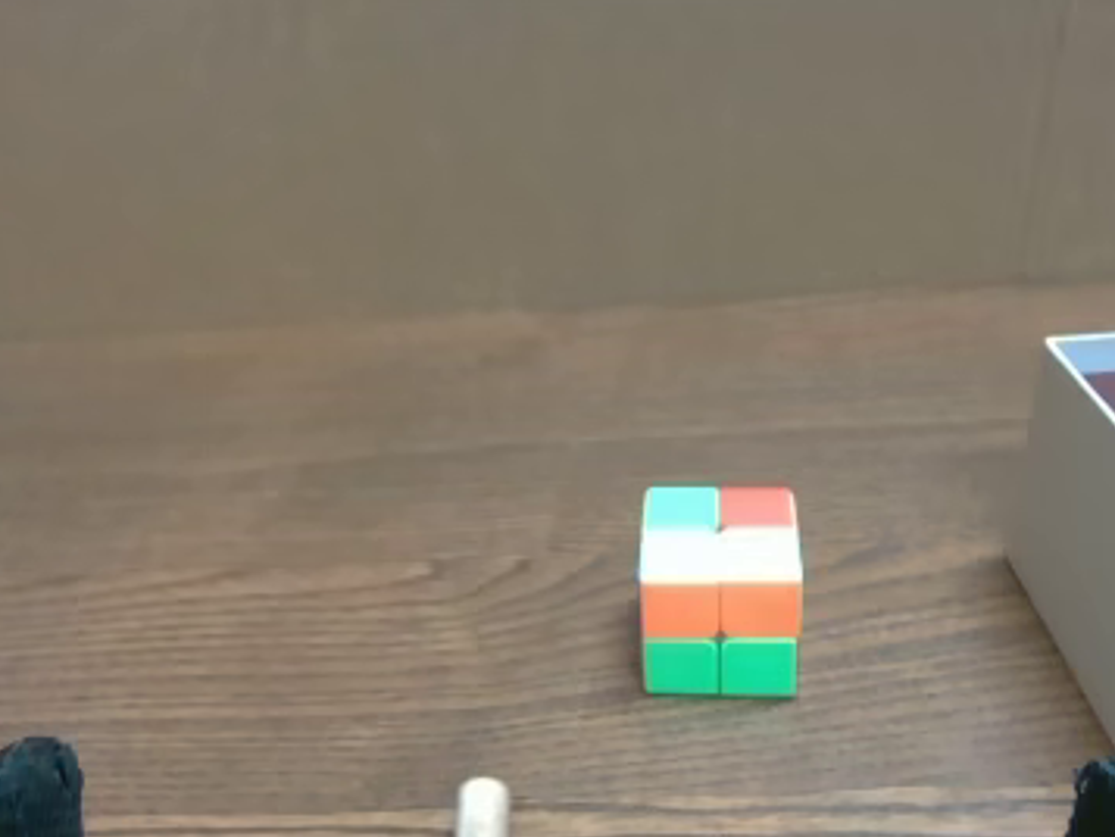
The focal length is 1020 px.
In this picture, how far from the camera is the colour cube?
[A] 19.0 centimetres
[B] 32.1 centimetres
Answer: B
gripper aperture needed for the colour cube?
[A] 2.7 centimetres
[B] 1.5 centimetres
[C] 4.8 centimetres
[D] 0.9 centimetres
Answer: C
